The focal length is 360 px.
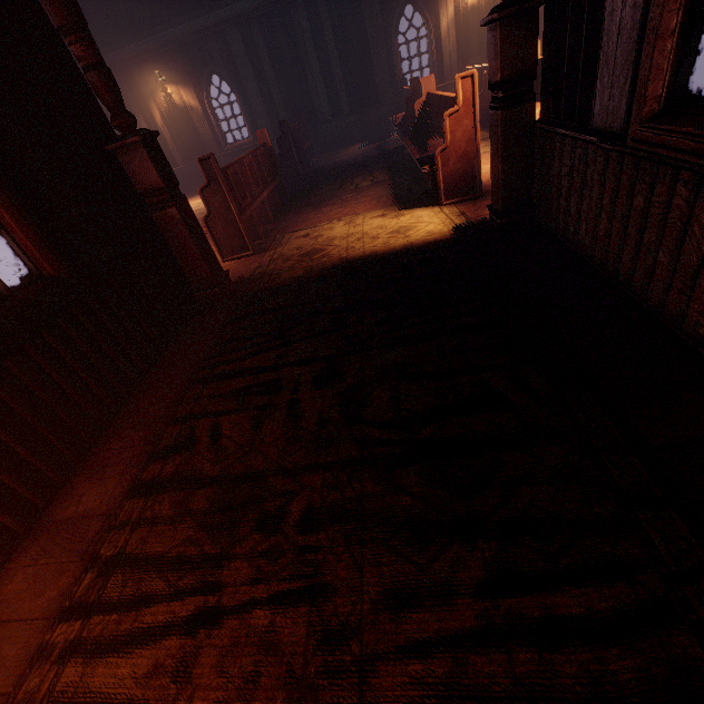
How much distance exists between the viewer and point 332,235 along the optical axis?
475 centimetres

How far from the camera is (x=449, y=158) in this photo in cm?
426

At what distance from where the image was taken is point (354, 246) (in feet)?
13.8

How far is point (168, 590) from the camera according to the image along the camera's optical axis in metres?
1.54

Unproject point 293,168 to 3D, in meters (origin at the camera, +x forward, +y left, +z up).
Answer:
(8.90, 1.48, 4.60)

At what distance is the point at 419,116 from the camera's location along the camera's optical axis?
6434 mm

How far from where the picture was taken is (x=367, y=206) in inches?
219

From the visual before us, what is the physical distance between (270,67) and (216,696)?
544 inches

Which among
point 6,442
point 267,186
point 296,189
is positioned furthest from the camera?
point 296,189

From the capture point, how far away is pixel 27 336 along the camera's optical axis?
7.27 feet

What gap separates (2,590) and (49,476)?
0.61m

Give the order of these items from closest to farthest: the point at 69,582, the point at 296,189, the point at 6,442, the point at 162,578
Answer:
the point at 162,578 → the point at 69,582 → the point at 6,442 → the point at 296,189

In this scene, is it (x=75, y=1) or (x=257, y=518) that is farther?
(x=75, y=1)

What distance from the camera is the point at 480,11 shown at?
389 inches

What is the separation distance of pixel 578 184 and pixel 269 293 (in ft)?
9.47

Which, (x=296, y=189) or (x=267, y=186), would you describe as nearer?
(x=267, y=186)

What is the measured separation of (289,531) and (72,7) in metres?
4.03

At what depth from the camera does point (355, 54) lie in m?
10.5

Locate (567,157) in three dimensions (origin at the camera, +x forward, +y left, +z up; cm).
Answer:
(277, -167, 151)

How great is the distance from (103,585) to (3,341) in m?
1.49

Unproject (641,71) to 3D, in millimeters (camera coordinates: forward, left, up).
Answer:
(1819, -1468, 1427)

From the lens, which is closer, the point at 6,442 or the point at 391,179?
the point at 6,442

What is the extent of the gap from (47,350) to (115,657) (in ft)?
6.12
